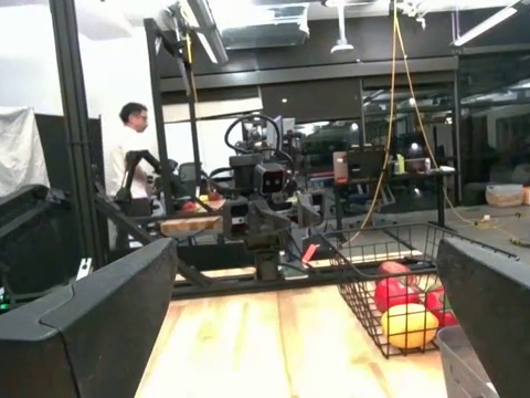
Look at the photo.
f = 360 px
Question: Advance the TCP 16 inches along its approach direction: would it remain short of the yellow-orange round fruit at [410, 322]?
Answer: no

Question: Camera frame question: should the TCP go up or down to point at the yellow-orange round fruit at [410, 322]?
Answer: down

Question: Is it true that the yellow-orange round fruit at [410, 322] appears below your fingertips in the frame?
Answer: yes

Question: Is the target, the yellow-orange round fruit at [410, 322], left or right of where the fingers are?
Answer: right

